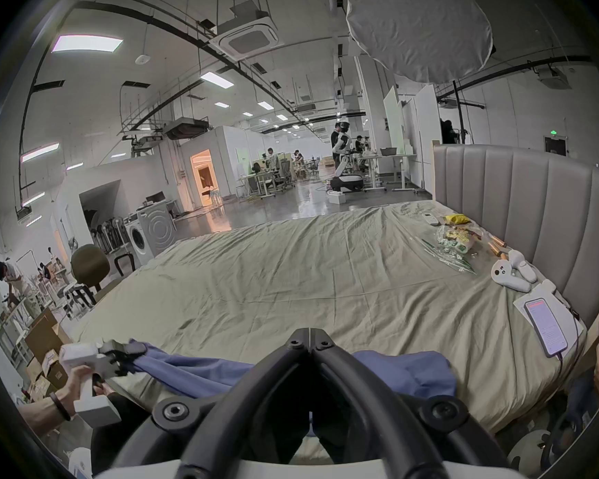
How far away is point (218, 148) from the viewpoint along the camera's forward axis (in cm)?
656.7

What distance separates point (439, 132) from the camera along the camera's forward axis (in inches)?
73.54

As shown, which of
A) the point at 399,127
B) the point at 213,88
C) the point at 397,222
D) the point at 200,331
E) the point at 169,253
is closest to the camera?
the point at 200,331

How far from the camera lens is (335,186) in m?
3.99

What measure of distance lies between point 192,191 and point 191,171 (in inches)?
31.62

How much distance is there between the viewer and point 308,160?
275.93 inches

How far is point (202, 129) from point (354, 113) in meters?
5.67

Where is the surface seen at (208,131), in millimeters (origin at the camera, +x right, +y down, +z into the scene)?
(-3626, -4277, 6450)

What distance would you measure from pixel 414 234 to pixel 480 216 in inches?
13.23

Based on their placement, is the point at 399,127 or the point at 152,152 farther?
the point at 152,152

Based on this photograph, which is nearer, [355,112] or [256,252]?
[256,252]

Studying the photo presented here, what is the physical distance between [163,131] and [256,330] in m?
7.94

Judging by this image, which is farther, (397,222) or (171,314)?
(397,222)

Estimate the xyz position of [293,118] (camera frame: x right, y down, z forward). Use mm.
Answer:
(-269, -4773, 6777)

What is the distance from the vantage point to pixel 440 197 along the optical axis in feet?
3.03

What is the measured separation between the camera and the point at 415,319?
342 millimetres

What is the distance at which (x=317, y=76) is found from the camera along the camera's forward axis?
5.93m

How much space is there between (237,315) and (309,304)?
199mm

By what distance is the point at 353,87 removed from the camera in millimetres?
5462

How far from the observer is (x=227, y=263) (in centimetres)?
80.4

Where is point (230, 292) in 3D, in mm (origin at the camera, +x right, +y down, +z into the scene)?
(-226, 169, 595)

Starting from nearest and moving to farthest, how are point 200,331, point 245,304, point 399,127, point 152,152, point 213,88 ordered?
1. point 200,331
2. point 245,304
3. point 399,127
4. point 213,88
5. point 152,152

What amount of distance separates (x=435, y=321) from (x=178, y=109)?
8628 mm
